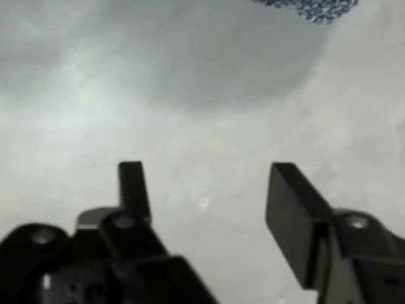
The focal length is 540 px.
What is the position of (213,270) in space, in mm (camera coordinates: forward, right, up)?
(365, 6, -79)

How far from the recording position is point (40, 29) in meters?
0.252

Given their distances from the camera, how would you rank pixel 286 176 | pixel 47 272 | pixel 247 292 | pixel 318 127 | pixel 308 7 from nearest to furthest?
pixel 47 272 < pixel 286 176 < pixel 308 7 < pixel 318 127 < pixel 247 292

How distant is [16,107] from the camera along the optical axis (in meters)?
0.269

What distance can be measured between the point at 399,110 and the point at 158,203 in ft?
0.496

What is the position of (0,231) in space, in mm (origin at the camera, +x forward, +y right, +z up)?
(306, -119, -47)

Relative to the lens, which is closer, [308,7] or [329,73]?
[308,7]

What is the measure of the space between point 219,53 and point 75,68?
0.248 ft

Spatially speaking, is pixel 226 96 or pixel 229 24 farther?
pixel 226 96

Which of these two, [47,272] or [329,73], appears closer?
[47,272]

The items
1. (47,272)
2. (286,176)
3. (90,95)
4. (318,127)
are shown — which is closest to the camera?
(47,272)

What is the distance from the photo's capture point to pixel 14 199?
0.297 m

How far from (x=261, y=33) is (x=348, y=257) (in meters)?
0.192

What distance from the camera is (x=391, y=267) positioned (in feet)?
0.355

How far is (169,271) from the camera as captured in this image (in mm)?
100

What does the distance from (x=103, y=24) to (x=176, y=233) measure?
0.143 m

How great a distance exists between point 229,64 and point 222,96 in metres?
0.019

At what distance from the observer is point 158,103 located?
29.0cm

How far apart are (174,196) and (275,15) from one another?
0.387 feet

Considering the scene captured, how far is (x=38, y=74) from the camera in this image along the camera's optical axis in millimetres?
263

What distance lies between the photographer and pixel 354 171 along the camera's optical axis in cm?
35.2

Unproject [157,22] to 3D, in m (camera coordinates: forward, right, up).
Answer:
(0.267, -0.022, 0.065)

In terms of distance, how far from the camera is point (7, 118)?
0.271 meters
